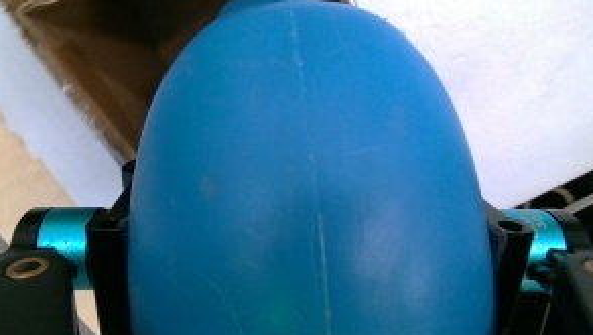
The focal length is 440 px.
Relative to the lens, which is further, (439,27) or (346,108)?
(439,27)

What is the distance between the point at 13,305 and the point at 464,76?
0.335 meters

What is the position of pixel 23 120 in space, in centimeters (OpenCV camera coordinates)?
(-19.7, -3.4, 30.0)

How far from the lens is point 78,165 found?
317mm

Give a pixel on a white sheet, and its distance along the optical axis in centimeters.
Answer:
(490, 45), 33.3 centimeters

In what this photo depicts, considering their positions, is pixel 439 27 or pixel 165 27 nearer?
pixel 165 27

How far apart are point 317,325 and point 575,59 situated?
361 millimetres

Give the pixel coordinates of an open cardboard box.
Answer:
(124,25)

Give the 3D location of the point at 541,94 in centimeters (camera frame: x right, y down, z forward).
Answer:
(18.3, -5.5, 35.2)

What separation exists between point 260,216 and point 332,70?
0.095 feet

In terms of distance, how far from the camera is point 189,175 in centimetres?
7.0

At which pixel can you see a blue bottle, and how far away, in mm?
(307, 197), 67 mm

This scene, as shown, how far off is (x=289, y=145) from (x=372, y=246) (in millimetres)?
20

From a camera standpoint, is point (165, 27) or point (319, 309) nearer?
point (319, 309)

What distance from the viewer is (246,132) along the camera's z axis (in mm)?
71

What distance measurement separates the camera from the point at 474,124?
355 millimetres

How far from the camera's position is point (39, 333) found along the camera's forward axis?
5.5 centimetres

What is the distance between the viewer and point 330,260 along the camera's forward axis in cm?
6.4

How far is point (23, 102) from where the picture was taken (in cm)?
29.5

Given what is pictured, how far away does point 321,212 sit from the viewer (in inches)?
2.63
